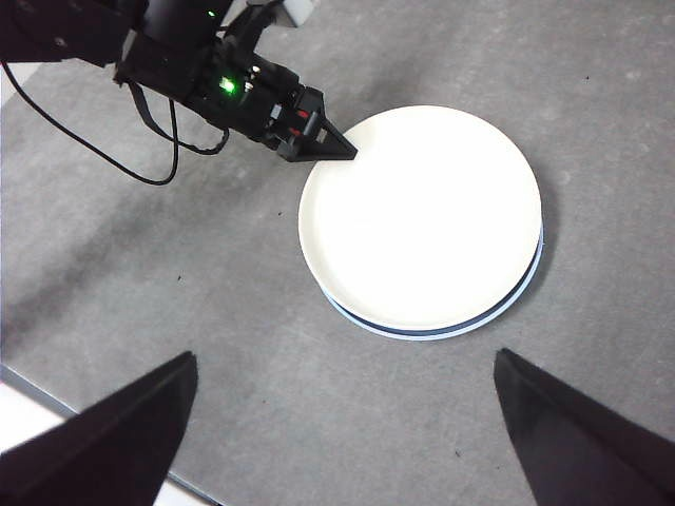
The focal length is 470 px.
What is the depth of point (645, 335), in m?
0.351
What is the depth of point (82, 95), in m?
0.689
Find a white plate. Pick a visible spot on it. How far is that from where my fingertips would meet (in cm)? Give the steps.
Where the fingertips would meet: pixel (349, 365), depth ≈ 12.3 cm
White plate: pixel (420, 231), depth ≈ 42.0 cm
Forward = object depth - fingertip depth = 42.0 - 12.3 = 29.7 cm
Right of the fingertips ≈ 6.5 cm
Down from the fingertips ≈ -4.8 cm
Total distance = sqrt(forward^2 + right^2 + down^2) = sqrt(29.7^2 + 6.5^2 + (-4.8)^2) = 30.8 cm
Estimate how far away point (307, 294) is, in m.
0.439
